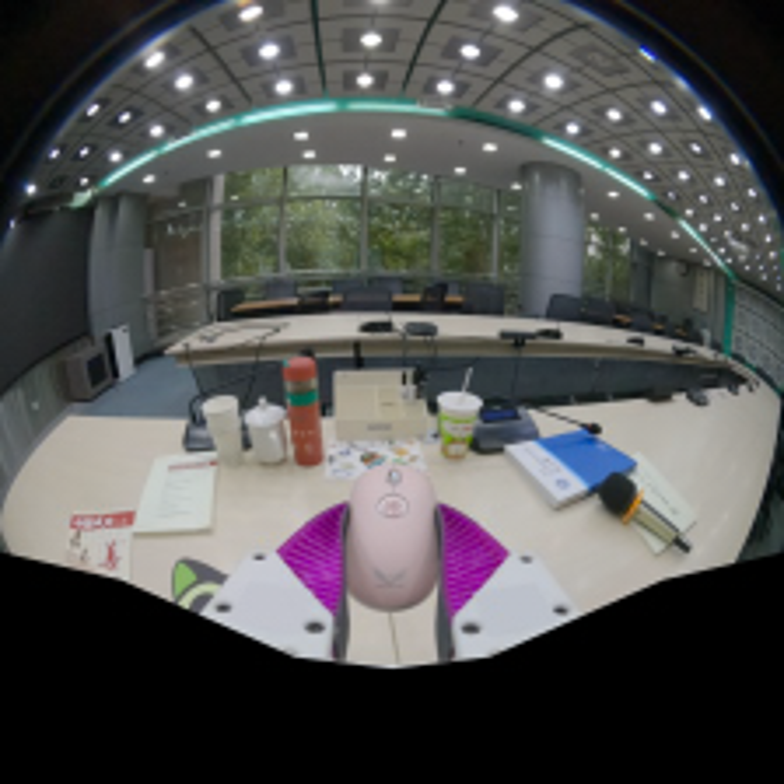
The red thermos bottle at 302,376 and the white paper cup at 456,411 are 301 millimeters apart.
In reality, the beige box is 203 millimeters wide.
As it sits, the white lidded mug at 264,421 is 122 millimeters tall.
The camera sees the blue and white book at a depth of 559 millimeters.
